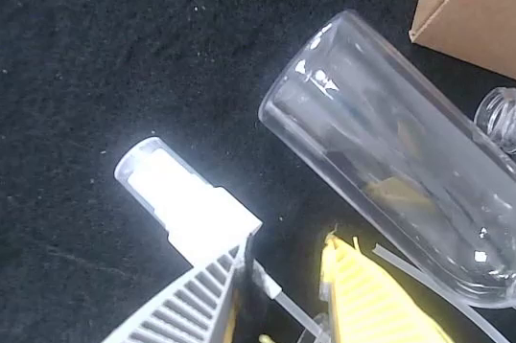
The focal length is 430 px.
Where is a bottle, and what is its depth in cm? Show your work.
Location: (350, 105)
Edges: (390, 239), (485, 137)
Span in the image = √((485 − 390)² + (239 − 137)²) = 139 px
True span ≈ 4.0 cm
Depth = focal length × true span ÷ span in the image = 430 × 4.0 ÷ 139 = 12.4 cm
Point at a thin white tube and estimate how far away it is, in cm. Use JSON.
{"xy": [487, 328], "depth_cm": 14.8}
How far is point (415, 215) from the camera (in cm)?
12.3
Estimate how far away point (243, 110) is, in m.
0.152
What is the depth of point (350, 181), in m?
0.126
